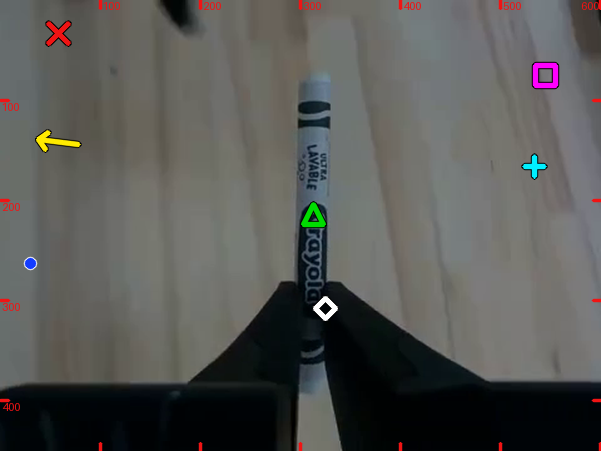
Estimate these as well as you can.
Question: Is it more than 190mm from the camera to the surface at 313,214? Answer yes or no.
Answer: No.

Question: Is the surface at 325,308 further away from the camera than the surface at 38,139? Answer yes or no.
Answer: No.

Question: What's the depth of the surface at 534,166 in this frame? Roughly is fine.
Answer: 198mm.

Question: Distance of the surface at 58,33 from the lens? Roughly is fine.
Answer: 168mm.

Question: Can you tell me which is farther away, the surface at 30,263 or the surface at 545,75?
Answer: The surface at 545,75.

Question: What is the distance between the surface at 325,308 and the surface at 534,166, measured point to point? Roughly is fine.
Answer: 155mm.

